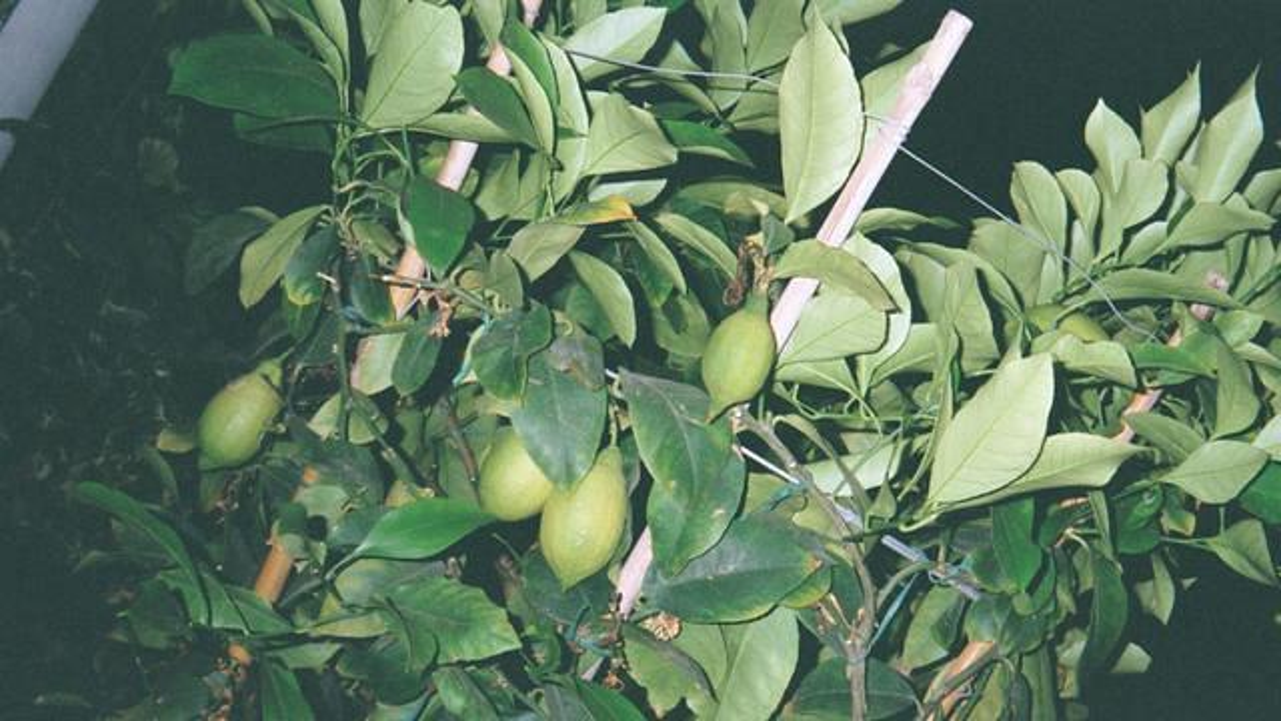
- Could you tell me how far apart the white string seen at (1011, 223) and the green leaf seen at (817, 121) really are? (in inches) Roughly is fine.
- 9 inches
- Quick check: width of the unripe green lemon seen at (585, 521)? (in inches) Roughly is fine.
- 2 inches
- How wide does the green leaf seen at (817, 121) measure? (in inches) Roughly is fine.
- 2 inches
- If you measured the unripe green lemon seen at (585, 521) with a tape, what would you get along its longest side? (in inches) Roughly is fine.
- 3 inches
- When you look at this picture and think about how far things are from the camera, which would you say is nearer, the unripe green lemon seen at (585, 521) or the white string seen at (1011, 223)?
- the unripe green lemon
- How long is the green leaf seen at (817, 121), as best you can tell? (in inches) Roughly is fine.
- 4 inches
